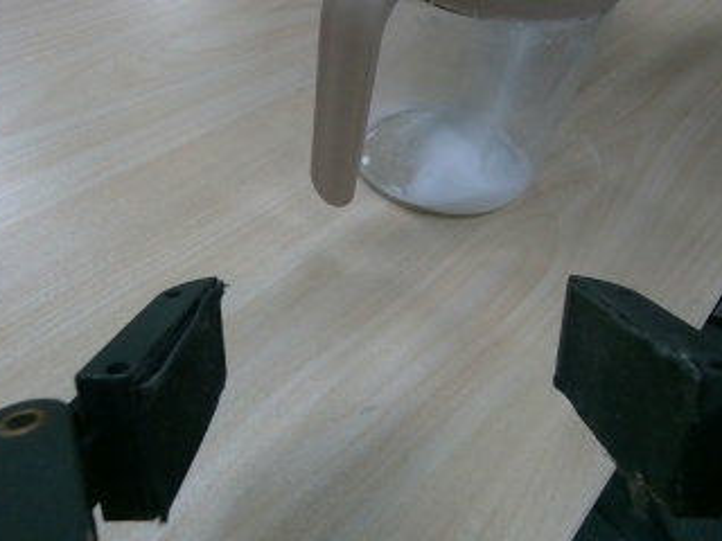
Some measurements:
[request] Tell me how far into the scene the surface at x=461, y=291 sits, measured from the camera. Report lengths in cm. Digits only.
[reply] 17.5
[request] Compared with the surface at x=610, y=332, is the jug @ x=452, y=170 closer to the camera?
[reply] nope
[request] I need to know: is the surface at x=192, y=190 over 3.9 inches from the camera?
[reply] yep
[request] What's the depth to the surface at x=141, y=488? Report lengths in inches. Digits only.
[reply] 2.6
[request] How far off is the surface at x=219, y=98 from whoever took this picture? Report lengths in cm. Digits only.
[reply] 23.2
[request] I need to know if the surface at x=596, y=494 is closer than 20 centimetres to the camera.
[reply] yep
